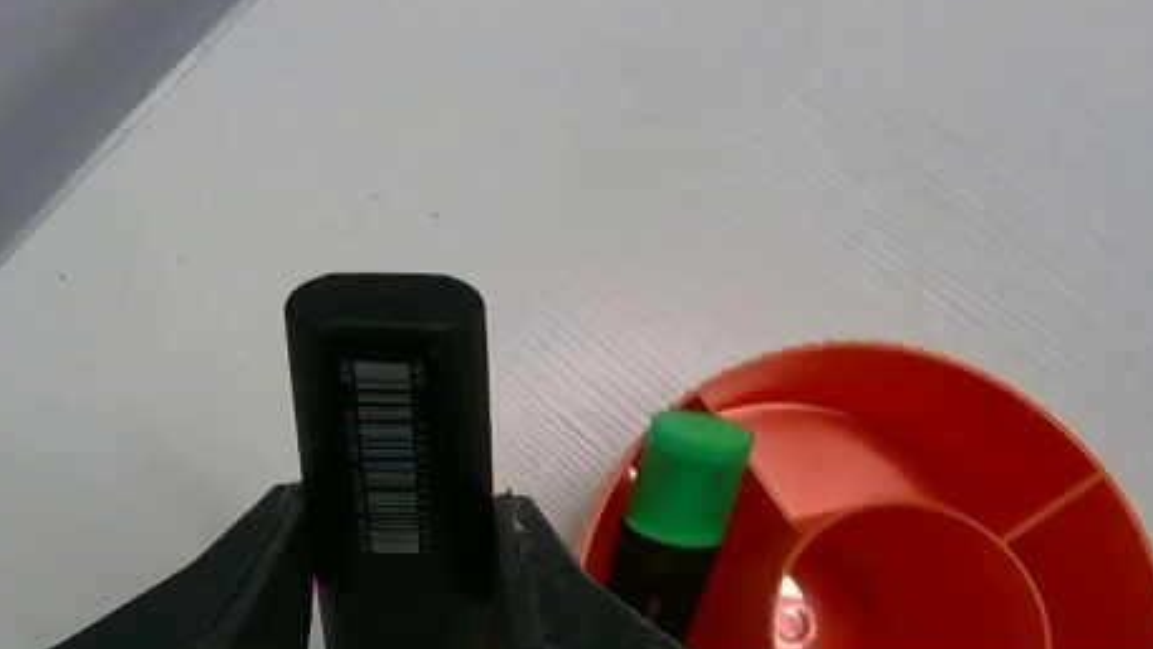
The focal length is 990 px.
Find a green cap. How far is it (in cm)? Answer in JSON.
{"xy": [697, 453], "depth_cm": 24.1}
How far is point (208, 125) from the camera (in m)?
0.389
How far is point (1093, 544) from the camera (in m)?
0.251
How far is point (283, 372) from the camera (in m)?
0.366
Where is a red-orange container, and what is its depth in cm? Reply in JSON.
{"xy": [922, 523], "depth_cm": 23.2}
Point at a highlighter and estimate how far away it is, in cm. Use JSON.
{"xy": [389, 347], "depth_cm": 12.2}
